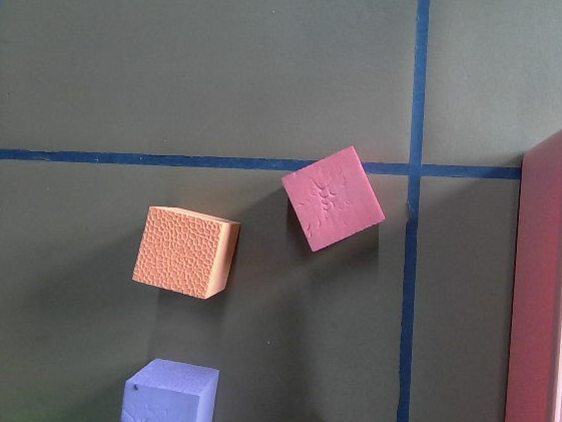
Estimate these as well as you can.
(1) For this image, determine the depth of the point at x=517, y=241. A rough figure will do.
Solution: 382 mm
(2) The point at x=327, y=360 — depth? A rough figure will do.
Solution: 403 mm
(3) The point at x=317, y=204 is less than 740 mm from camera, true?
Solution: yes
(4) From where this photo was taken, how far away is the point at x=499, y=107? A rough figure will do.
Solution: 388 mm
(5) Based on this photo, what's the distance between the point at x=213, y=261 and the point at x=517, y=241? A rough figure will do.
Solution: 251 mm
